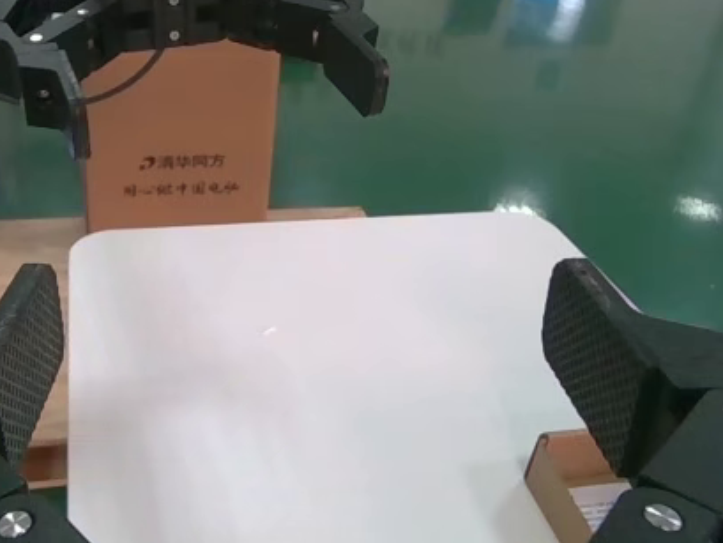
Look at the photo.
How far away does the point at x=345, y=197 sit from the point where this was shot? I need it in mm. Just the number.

2526

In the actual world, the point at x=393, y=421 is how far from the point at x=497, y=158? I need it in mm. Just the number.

2243

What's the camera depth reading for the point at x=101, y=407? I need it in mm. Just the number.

638

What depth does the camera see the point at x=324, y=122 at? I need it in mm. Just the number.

2963

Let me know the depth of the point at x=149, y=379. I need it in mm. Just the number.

672

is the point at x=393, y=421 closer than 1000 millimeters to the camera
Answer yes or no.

Yes

